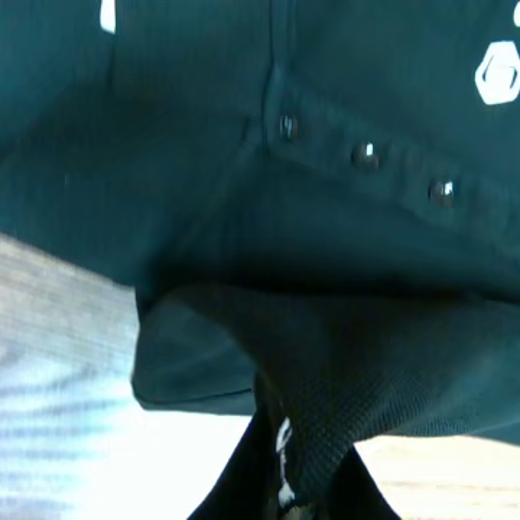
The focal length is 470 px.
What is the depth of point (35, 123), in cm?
17.2
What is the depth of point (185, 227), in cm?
19.0
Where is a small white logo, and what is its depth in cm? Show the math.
Pixel: (501, 71)
Opposite edges: (500, 42), (500, 103)
Apparent span = 103 - 42 = 61 px
Physical span ≈ 2.5 cm
Distance from the camera = focal length * physical span / apparent span = 470 * 2.5 / 61 = 19.3 cm
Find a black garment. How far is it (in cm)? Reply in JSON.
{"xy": [491, 247], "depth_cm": 22.1}
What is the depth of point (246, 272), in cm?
20.3
